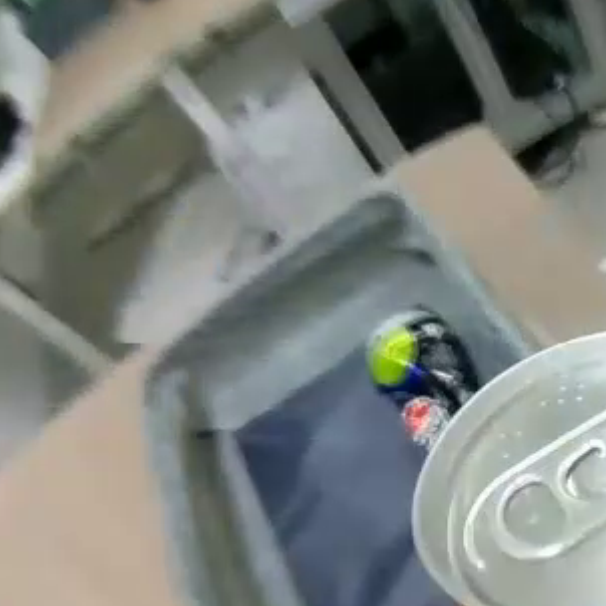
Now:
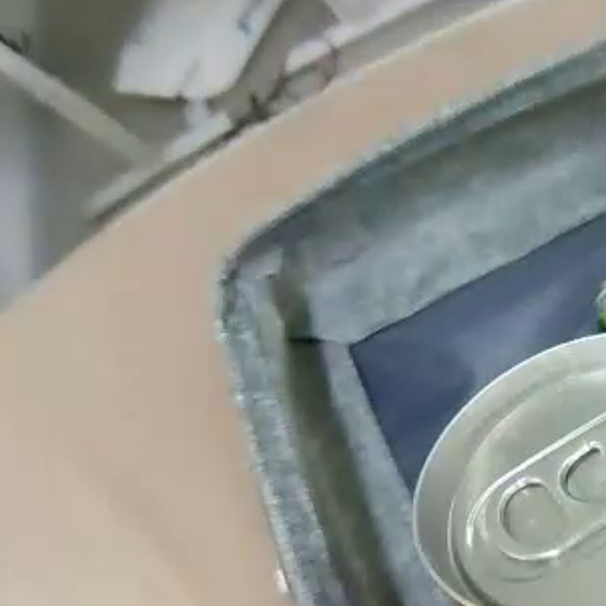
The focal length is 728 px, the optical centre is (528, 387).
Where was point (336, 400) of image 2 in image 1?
[224, 466]
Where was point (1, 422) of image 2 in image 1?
[8, 532]
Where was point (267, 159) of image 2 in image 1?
hidden
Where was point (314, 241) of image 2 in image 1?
[207, 362]
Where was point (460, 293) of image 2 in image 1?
[305, 390]
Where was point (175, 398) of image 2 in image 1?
[129, 493]
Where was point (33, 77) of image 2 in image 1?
[42, 320]
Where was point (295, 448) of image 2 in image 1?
[183, 473]
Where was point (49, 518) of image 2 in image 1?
[38, 593]
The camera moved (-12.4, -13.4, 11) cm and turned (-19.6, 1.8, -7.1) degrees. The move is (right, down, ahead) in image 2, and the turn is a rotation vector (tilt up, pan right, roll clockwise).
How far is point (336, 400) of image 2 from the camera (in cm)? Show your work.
In image 1: (224, 466)
Lens distortion: too large to triangulate
Depth by eye ~ 32.8 cm
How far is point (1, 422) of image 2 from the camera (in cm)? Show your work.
In image 1: (8, 532)
Lens distortion: too large to triangulate
Depth by eye ~ 40.6 cm
